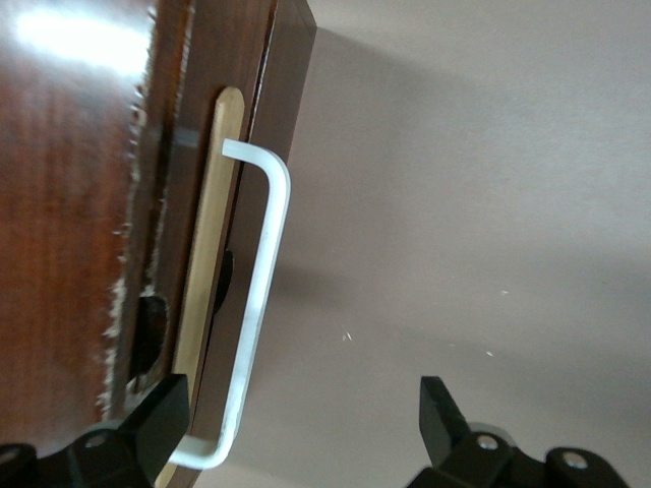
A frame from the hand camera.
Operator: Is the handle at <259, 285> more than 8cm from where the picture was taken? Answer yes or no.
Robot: Yes
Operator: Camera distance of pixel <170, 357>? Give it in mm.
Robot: Close to 173mm.
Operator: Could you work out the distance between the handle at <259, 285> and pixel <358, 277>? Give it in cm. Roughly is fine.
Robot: ~17cm
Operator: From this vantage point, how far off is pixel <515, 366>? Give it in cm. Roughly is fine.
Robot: It's roughly 33cm from the lens.
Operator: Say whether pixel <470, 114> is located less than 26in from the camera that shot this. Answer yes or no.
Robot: Yes
